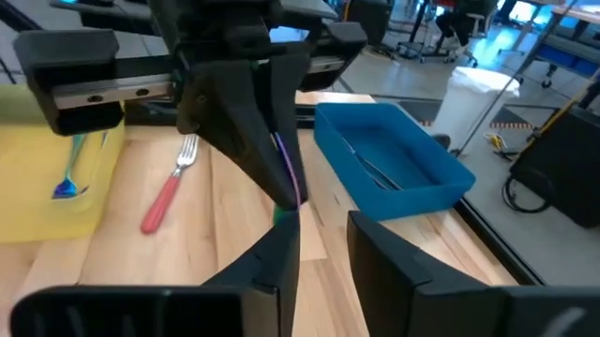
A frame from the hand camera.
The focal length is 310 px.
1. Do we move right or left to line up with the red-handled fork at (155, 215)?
left
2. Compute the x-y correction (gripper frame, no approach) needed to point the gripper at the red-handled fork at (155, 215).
left 19.0 cm, down 13.1 cm
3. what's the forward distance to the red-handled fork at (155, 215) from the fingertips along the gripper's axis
24.0 cm
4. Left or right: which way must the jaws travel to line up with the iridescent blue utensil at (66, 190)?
left
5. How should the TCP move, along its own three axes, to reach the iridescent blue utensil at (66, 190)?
left 31.0 cm, down 10.5 cm, forward 25.9 cm
